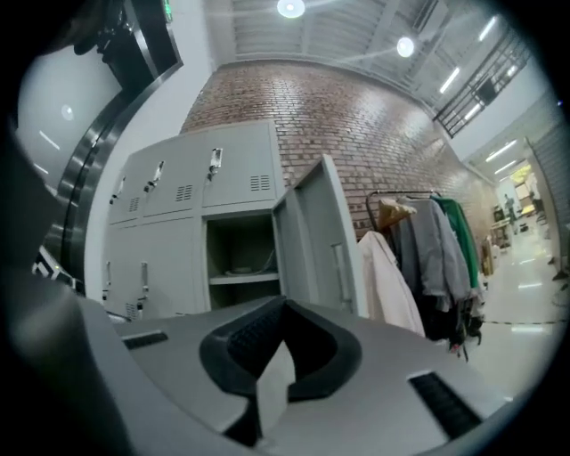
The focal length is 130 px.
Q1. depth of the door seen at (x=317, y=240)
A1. Depth: 25.2 centimetres.

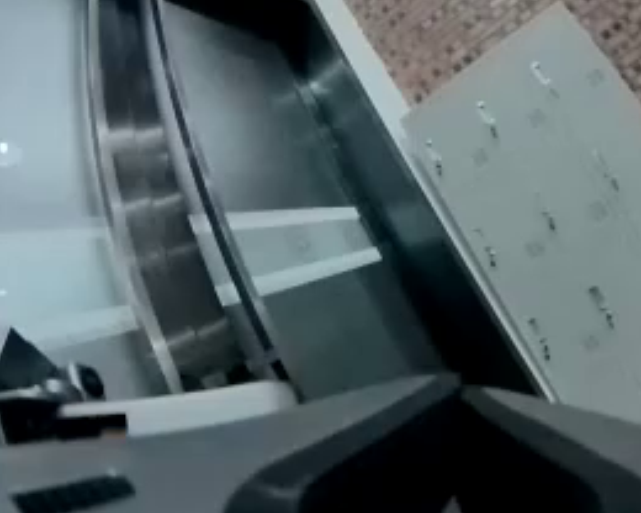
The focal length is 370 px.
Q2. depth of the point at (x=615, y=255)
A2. Depth: 109.7 centimetres.

